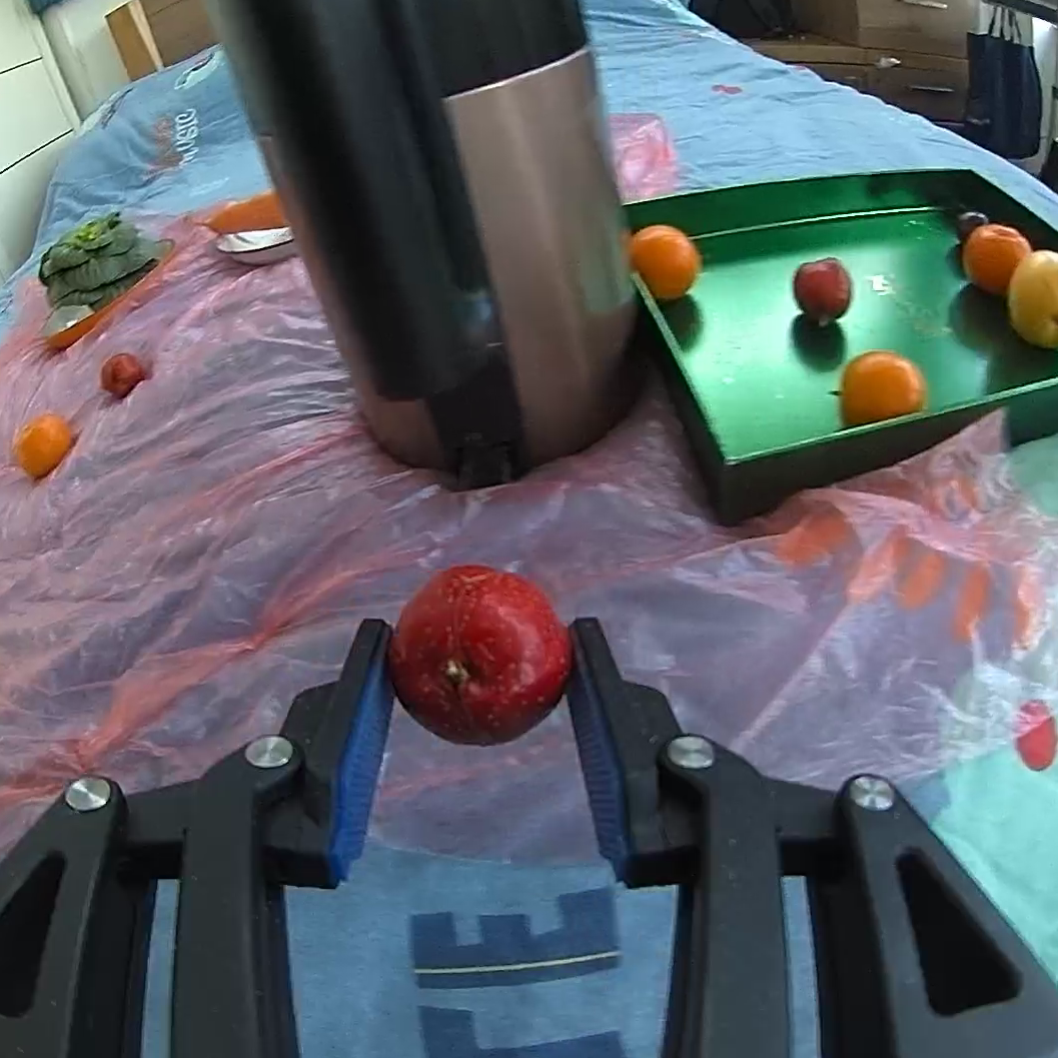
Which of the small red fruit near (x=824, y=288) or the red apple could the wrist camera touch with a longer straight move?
The small red fruit
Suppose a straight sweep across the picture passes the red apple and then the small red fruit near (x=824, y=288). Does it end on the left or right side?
Right
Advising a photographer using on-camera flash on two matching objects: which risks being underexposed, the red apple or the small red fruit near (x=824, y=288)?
The small red fruit
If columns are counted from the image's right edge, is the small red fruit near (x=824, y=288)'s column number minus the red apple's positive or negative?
Negative
